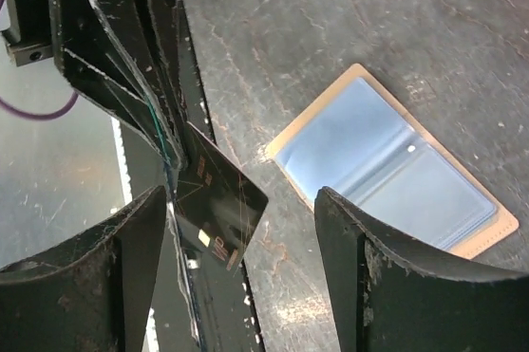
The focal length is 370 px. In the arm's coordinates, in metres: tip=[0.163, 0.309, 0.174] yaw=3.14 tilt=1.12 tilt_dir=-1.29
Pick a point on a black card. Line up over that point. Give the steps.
Black card: pixel (221, 203)
Going straight down, the gripper lands at: (264, 195)
Error right in the picture ≈ -0.026 m
Error up in the picture ≈ -0.003 m
Picture right, in the arm's axes = (cos(yaw), sin(yaw)) = (cos(3.14), sin(3.14)) = (-1.000, 0.002)
Picture up, in the arm's axes = (-sin(yaw), cos(yaw)) = (-0.002, -1.000)
Move = error right × picture right + error up × picture up = -0.026 × (-1.000, 0.002) + (-0.003) × (-0.002, -1.000) = (0.026, 0.003) m
New position = tip + move = (0.163, 0.309) + (0.026, 0.003) = (0.189, 0.312) m
Distance to move = √(0.026² + 0.003²) = 0.026 m
Already lined up (within 0.02 m)? 0.026 ≥ 0.02, so no
